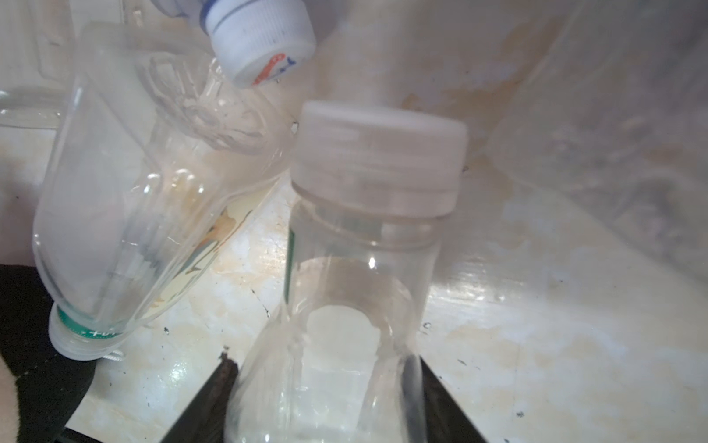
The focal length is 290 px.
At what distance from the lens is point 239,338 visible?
6.51 inches

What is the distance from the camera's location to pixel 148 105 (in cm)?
7.0

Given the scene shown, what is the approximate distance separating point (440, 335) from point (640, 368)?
7.1 cm

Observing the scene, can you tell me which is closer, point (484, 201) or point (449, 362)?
point (484, 201)

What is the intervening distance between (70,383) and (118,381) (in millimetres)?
43

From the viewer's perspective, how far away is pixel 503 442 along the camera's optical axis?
15.1 centimetres

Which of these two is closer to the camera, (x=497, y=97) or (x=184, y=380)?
(x=497, y=97)

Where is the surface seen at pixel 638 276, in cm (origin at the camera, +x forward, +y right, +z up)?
(12.0, 10.0, -1.8)

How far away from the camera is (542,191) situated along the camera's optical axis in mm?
116

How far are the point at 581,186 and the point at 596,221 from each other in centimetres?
1.3

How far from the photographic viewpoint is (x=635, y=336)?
0.415 feet

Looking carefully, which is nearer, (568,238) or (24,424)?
(568,238)

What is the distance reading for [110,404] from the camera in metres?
0.209

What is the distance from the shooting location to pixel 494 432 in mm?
151

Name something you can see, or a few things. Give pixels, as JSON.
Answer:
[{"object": "white-capped bottle", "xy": [348, 299]}]

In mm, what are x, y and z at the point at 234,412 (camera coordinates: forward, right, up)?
(76, -31, -46)

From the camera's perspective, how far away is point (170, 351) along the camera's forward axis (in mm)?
180

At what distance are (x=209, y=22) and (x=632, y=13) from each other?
5.02 inches
